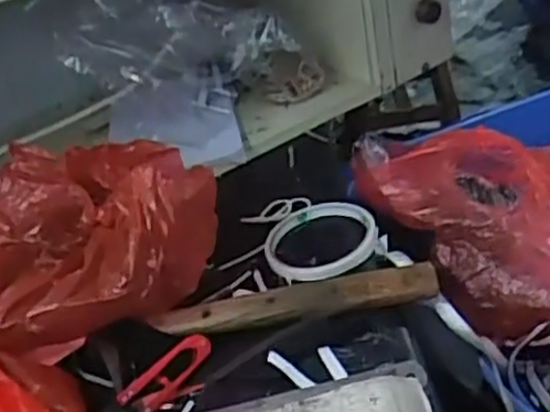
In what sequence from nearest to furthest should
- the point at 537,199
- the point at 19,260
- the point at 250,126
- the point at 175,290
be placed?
the point at 175,290 < the point at 19,260 < the point at 537,199 < the point at 250,126

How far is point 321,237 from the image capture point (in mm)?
595

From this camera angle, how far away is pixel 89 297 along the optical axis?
18.04 inches

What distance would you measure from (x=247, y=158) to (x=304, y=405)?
33.4cm

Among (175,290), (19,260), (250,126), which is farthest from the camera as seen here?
(250,126)

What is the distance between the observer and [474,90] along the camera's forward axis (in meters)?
2.066

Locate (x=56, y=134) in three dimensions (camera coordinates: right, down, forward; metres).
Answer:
(-0.230, -0.074, 0.805)

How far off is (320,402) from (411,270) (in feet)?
0.423

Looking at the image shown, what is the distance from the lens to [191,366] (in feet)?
1.565

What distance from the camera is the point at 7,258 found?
582 millimetres

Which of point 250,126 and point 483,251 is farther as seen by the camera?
point 250,126

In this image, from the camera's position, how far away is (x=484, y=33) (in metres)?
2.360

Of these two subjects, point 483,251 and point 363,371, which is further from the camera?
point 483,251

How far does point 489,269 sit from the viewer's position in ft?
2.194

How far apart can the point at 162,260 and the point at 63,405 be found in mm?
107

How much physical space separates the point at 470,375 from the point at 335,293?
10.4cm

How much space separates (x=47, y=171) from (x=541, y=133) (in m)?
0.641

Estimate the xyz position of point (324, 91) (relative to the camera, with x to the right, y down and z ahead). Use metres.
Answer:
(0.050, -0.115, 0.754)

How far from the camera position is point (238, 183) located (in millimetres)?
676

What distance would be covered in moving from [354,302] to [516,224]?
237 millimetres

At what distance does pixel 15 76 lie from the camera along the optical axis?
0.784 meters

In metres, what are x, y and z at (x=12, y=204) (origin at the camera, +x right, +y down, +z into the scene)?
(-0.204, -0.001, 0.594)
